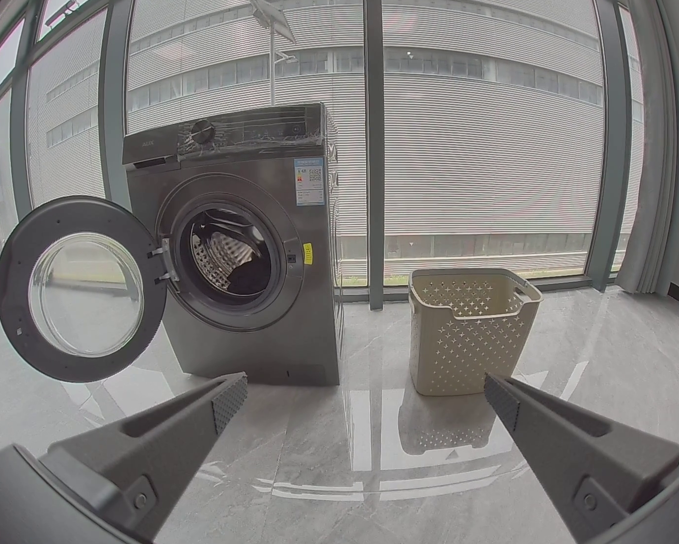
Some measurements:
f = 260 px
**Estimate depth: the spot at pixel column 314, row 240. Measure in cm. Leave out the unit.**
62

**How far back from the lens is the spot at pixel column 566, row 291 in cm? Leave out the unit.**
124

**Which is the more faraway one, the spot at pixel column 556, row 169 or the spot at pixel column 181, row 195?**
spot at pixel column 556, row 169

